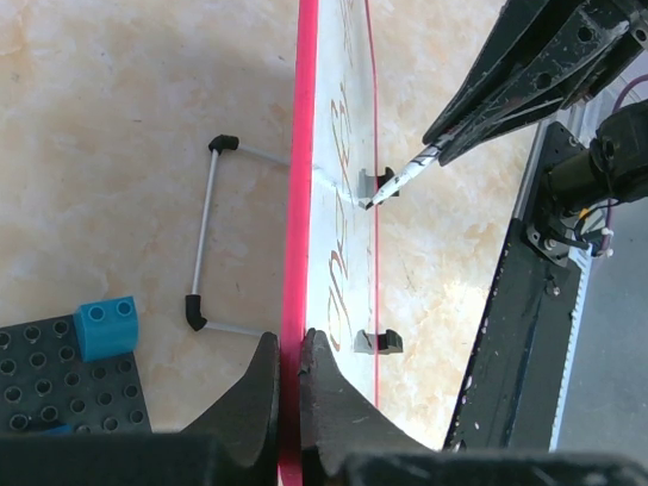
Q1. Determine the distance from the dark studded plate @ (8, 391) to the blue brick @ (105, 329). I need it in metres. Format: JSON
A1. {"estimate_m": 0.063}

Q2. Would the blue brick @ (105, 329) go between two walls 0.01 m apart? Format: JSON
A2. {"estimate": false}

